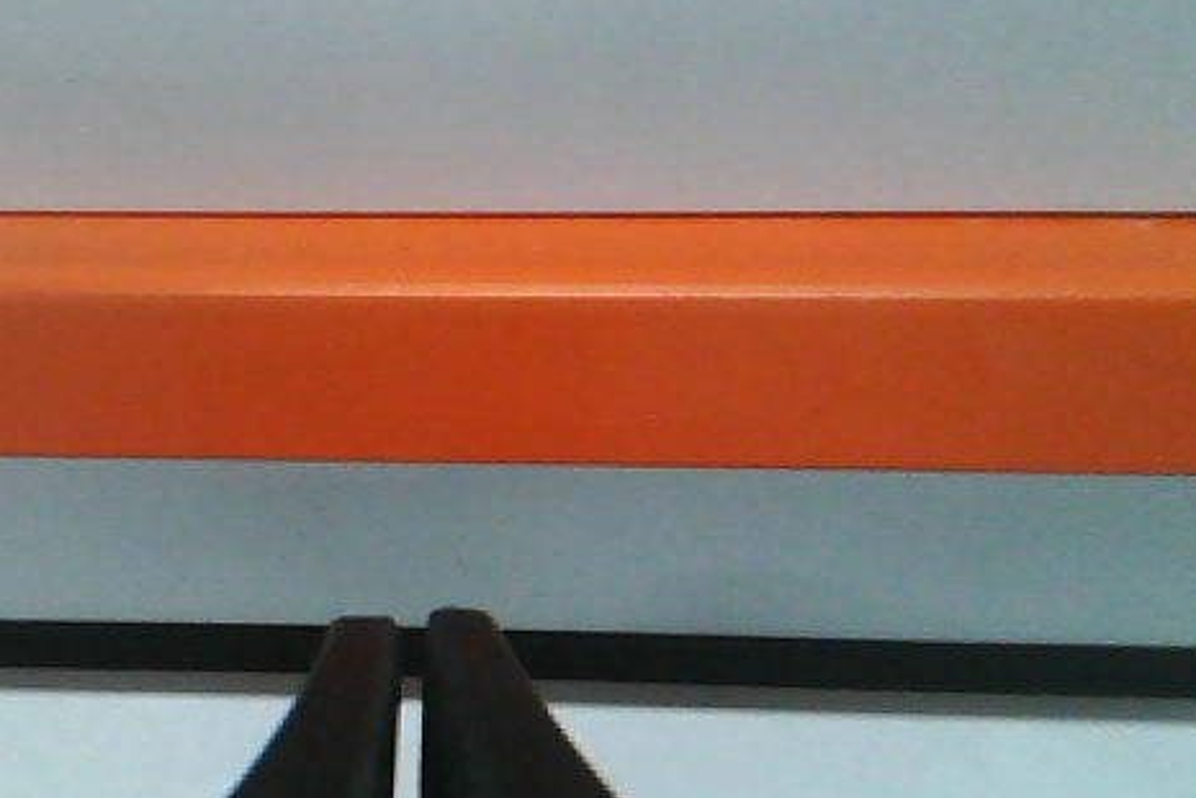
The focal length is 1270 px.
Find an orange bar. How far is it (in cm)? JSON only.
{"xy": [960, 343], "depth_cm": 15.6}
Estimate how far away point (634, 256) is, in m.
0.167
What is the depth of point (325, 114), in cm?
17.1
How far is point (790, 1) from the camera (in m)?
0.160
